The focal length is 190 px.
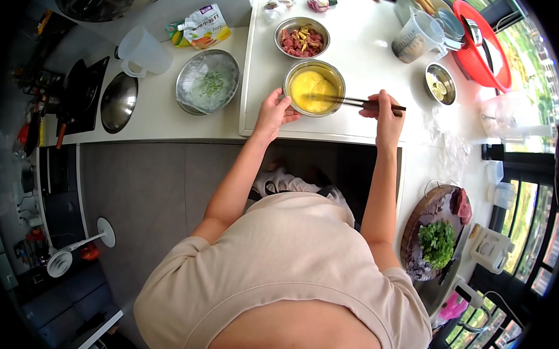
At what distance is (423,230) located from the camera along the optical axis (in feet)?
1.442

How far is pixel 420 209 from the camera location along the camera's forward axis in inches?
17.79

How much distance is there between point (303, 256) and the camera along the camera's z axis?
0.207m

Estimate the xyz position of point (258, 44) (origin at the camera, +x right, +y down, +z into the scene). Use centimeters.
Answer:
(-5.9, -36.8, 45.4)

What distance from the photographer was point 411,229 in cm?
45.8

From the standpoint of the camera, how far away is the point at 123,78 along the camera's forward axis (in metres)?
0.550

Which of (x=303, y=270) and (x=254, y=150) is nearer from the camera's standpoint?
(x=303, y=270)

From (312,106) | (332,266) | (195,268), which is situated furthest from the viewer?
(312,106)

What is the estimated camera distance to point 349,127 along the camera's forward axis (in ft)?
1.543

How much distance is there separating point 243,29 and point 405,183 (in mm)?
744

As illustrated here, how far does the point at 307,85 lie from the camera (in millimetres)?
445

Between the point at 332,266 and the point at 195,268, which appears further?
the point at 332,266

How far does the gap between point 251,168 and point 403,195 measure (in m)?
0.431

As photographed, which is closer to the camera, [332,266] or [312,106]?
[332,266]

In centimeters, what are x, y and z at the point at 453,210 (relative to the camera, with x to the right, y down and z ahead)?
(56.6, 12.3, 42.6)

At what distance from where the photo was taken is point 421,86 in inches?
17.24

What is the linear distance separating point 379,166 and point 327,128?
17.4cm

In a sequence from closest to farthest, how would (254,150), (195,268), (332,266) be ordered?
1. (195,268)
2. (332,266)
3. (254,150)

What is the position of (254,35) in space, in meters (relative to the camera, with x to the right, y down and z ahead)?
(-0.072, -0.401, 0.450)

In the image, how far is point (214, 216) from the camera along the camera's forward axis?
372 millimetres

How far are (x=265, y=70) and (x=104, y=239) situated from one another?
7.860 ft

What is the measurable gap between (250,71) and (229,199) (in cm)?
34.2

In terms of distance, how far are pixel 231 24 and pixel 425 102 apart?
72.8 centimetres
